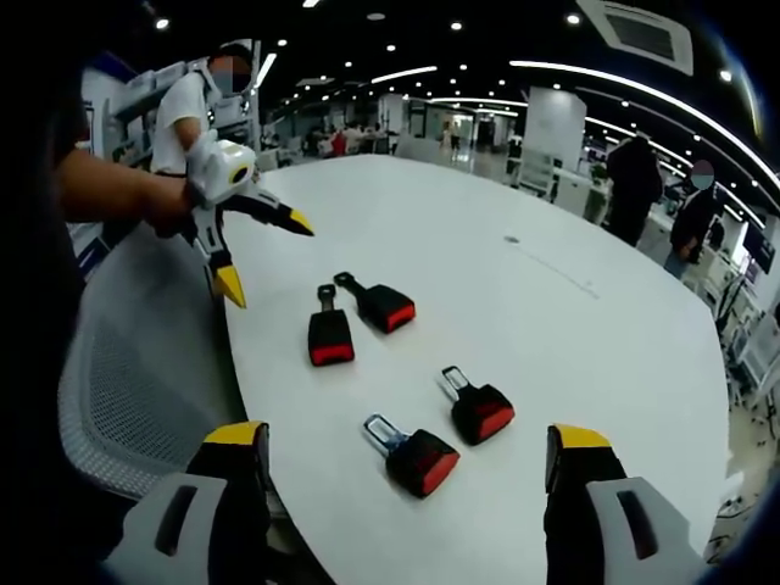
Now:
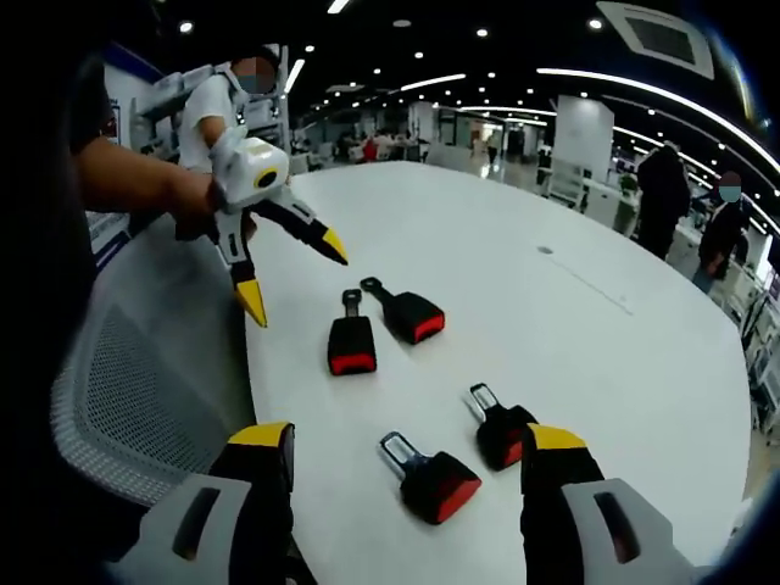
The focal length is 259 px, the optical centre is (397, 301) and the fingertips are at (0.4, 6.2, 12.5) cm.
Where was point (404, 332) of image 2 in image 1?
[377, 322]
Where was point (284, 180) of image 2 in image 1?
[251, 174]
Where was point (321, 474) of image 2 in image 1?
[308, 457]
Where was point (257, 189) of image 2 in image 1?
[231, 185]
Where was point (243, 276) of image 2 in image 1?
[221, 263]
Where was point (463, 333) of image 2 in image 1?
[433, 321]
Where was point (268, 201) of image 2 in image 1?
[238, 195]
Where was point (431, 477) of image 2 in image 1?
[413, 453]
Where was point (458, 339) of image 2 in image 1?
[429, 326]
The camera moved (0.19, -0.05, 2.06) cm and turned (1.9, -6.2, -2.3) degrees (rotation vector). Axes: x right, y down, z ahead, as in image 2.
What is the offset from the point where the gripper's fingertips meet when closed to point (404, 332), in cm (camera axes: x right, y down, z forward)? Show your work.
In image 1: (377, 322)
Lens distortion: small
Corrected for the turn = (377, 322) rotated by (-1.9, 6.2, 2.3) degrees = (404, 330)
Shift in y = 330 - 332 = -2 px, too small to triangulate
Estimated depth: about 31.1 cm
Right of the camera = (x - centre x) * depth / focal length = (404 - 397) * 31.1 / 259 = 0.8 cm
Down from the camera = (y - centre y) * depth / focal length = (332 - 301) * 31.1 / 259 = 3.7 cm
From the fingertips = (right, down, depth) - fingertips = (0.8, 3.7, 31.1) - (0.4, 6.2, 12.5) = (0.4, -2.5, 18.6) cm
If I closed now, would that point be between the fingertips? no
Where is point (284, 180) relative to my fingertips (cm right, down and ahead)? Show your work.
In image 1: (251, 174)
Lens distortion: too large to triangulate
Estimated depth: about 22.9 cm
Right of the camera: about -11.7 cm
Down from the camera: about -12.5 cm
From the fingertips = (right, down, depth) - fingertips = (-11.7, -12.5, 22.9) - (0.4, 6.2, 12.5) = (-12.1, -18.7, 10.4) cm
If I closed now, would that point be between the fingertips? no
